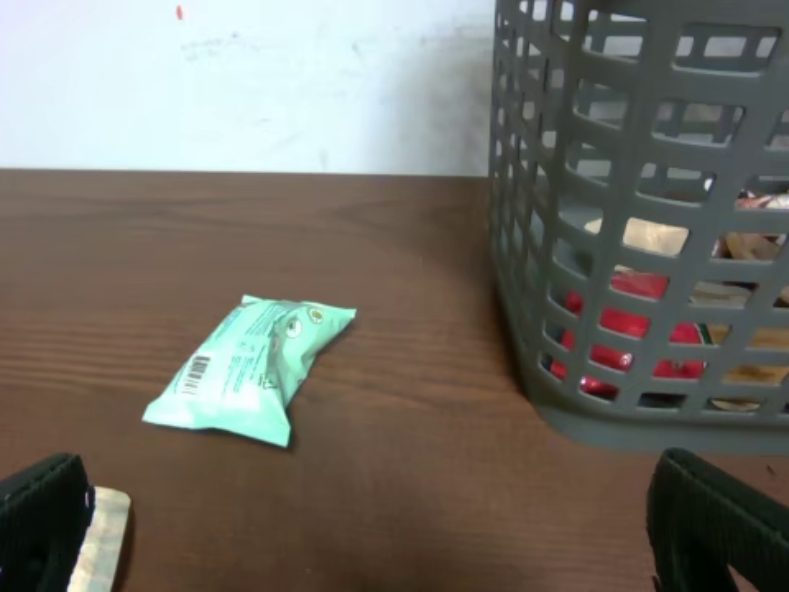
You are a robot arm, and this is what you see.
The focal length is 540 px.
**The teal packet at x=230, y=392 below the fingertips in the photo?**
No.

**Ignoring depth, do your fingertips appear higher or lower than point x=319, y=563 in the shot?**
The fingertips are higher in the shot.

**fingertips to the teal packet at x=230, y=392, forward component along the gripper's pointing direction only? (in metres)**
Approximately 0.167 m.

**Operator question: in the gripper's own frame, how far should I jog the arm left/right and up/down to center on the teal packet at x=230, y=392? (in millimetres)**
Go 60 mm left and 102 mm down.

